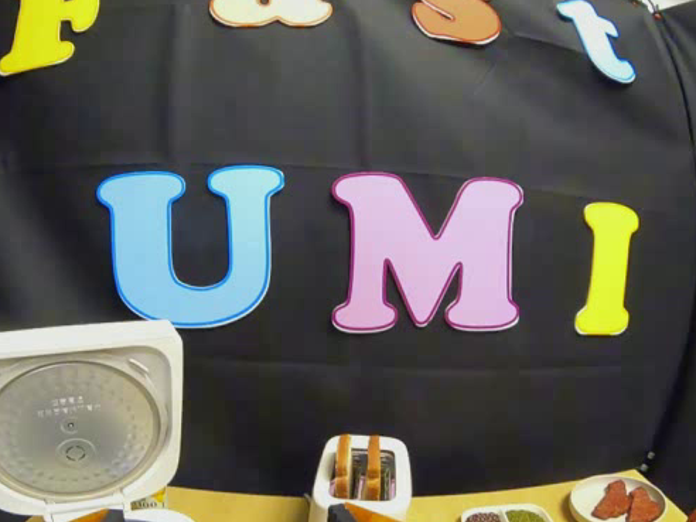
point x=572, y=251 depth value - 85cm
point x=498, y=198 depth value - 83cm
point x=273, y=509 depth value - 69cm
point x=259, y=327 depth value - 78cm
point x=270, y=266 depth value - 78cm
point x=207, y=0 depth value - 77cm
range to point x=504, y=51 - 84cm
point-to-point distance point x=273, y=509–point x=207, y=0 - 113cm
